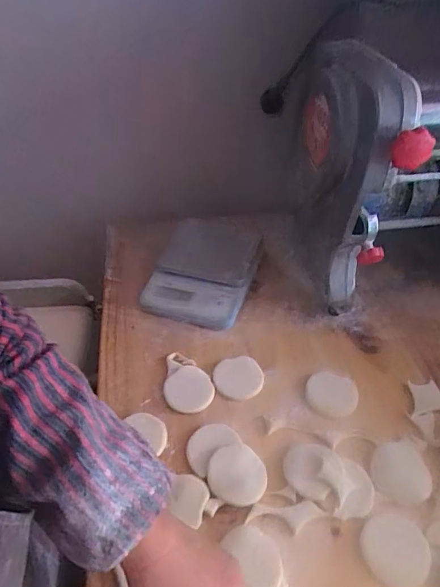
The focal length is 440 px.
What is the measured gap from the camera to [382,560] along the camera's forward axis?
0.457m

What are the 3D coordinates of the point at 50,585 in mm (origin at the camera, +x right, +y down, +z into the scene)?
(-158, 272, 413)

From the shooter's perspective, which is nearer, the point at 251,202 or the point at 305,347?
the point at 305,347

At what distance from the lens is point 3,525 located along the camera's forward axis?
24.4 centimetres

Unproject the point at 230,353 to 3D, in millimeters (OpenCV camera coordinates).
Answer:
(16, 90, 664)

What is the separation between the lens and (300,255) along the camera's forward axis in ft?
2.602

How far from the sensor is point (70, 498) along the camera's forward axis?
1.041 ft

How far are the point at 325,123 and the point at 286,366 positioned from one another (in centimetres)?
34.0

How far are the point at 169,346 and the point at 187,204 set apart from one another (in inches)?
21.86

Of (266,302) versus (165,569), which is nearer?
(165,569)

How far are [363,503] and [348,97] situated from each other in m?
0.455

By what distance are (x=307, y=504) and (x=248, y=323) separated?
0.292 m

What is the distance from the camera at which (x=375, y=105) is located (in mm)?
478

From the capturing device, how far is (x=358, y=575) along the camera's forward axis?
1.482 ft

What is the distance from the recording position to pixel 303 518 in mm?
489

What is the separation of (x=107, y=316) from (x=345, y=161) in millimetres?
425

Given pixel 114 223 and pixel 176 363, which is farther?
pixel 114 223

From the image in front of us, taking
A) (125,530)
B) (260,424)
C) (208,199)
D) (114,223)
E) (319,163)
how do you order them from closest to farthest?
(125,530) < (260,424) < (319,163) < (114,223) < (208,199)

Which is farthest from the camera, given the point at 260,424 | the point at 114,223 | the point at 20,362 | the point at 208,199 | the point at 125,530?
the point at 208,199

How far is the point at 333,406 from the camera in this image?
1.942 ft

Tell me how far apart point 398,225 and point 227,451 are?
0.446 m

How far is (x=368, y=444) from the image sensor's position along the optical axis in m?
0.551

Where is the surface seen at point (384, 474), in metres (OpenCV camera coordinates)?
(0.193, 0.212, 0.519)
